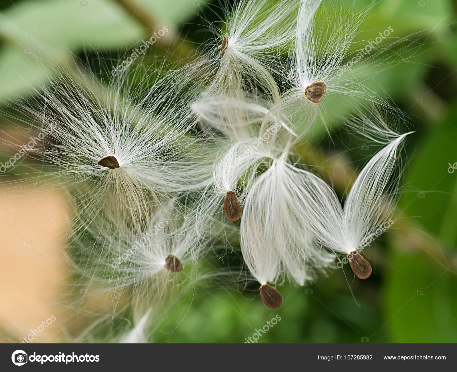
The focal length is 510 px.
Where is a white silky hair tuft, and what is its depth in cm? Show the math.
Position in the image: (280, 230)
Edges: (268, 169), (291, 280)
Apparent size = sqrt((291 - 268)^2 + (280 - 169)^2) = 113 px
True size: about 2.6 cm
Depth = focal length * true size / apparent size = 510 * 2.6 / 113 = 11.7 cm
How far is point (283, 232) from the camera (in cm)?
11.7
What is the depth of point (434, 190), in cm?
17.2
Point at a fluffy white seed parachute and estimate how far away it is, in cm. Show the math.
Position in the image: (120, 144)
Edges: (22, 107), (209, 177)
Apparent size = sqrt((209 - 22)^2 + (177 - 107)^2) = 200 px
True size: about 4.3 cm
Depth = focal length * true size / apparent size = 510 * 4.3 / 200 = 11.0 cm
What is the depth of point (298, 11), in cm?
10.9
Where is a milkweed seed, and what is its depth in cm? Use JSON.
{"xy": [232, 207], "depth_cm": 10.0}
